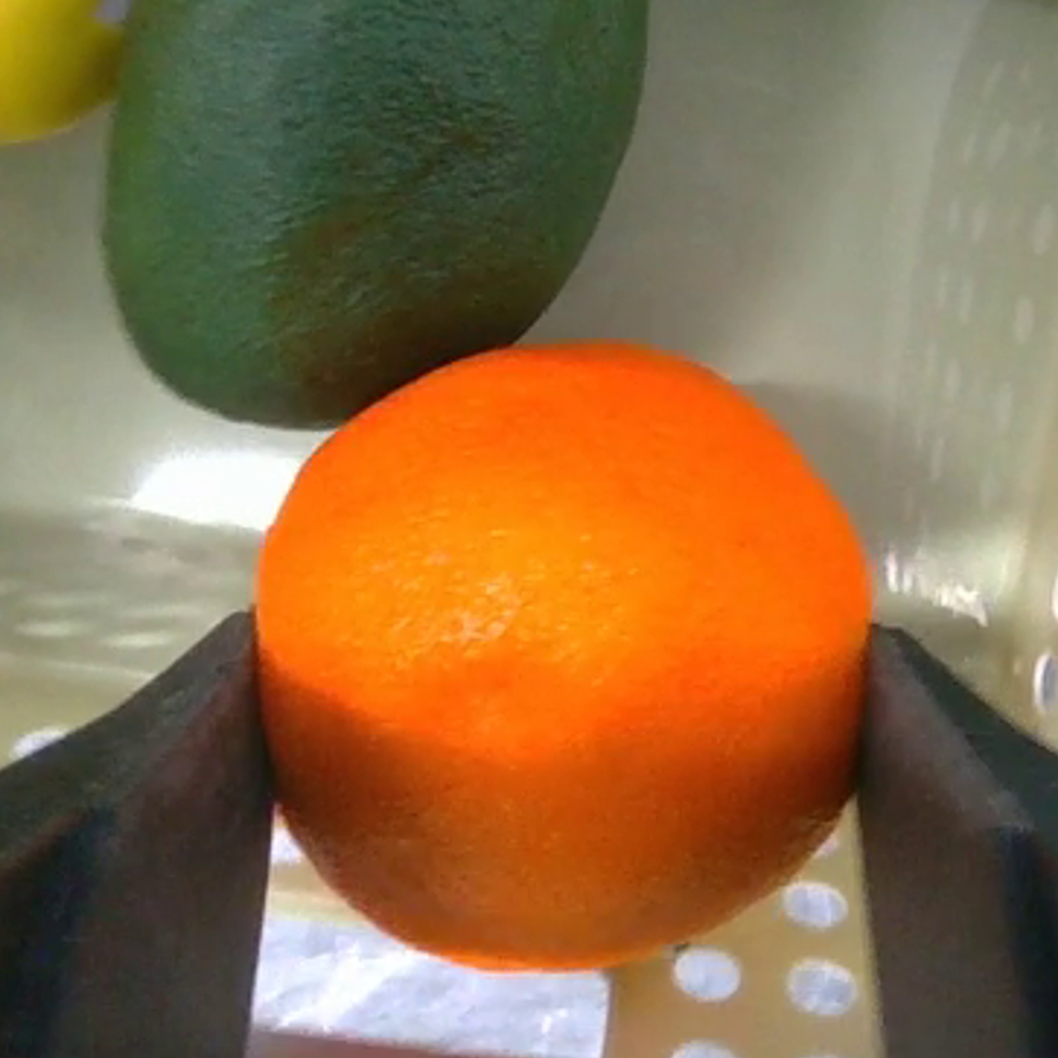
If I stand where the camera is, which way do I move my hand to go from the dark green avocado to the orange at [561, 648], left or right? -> Right
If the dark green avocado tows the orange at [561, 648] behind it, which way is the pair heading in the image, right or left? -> Left
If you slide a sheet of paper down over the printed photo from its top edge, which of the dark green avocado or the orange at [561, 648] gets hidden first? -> The dark green avocado
